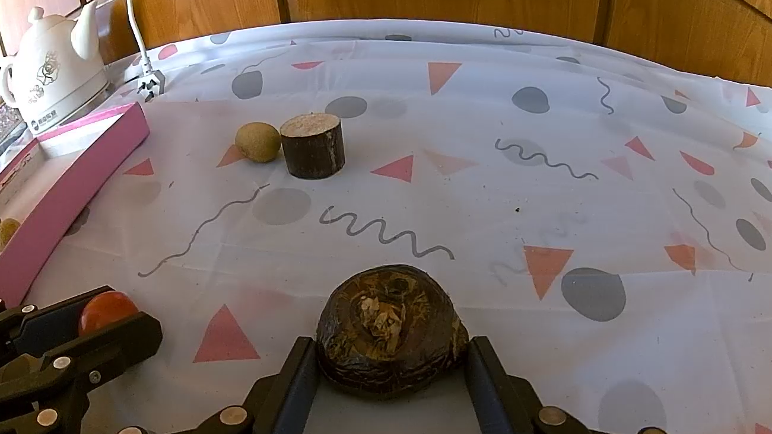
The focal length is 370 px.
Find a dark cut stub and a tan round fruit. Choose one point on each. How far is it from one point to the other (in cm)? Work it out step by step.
Dark cut stub: pixel (390, 331), depth ≈ 10.4 cm
Tan round fruit: pixel (258, 140), depth ≈ 19.6 cm
Offset across the image ≈ 11.6 cm
Depth offset = 19.6 - 10.4 = 9.2 cm
Distance = sqrt(offset across the image^2 + depth offset^2) = sqrt(11.6^2 + 9.2^2) = 14.8 cm
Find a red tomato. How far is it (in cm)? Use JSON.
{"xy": [110, 306], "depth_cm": 11.2}
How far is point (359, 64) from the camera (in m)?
0.258
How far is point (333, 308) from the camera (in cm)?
11.4
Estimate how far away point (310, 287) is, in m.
0.142
